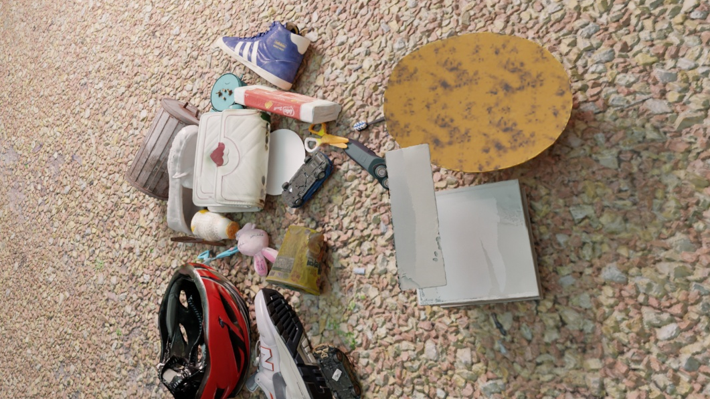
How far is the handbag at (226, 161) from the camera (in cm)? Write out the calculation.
Opposite edges: (230, 109), (230, 212)
Physical size parallel to the image plane ≈ 20.6 cm
Size in the image = 212 - 109 = 103 px
Focal length ≈ 610 px
Depth = focal length × physical size / size in the image = 610 × 20.6 / 103 = 122.0 cm
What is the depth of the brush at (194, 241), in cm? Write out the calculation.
Opposite edges: (170, 238), (225, 243)
Physical size parallel to the image plane ≈ 11.1 cm
Size in the image = √((225 - 170)² + (243 - 238)²) = 55 px
Depth = focal length × physical size / size in the image = 610 × 11.1 / 55 = 123.1 cm
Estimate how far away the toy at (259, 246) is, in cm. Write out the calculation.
Opposite edges: (236, 232), (267, 271)
Physical size parallel to the image plane ≈ 9.7 cm
Size in the image = √((267 - 236)² + (271 - 232)²) = 50 px
Depth = focal length × physical size / size in the image = 610 × 9.7 / 50 = 118.3 cm
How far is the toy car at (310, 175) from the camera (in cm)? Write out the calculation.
Opposite edges: (327, 156), (285, 204)
Physical size parallel to the image plane ≈ 11.9 cm
Size in the image = √((327 - 285)² + (204 - 156)²) = 64 px
Depth = focal length × physical size / size in the image = 610 × 11.9 / 64 = 113.4 cm
